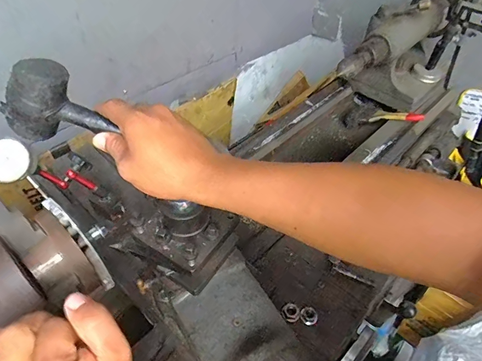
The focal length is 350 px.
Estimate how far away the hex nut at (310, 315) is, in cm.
52.1
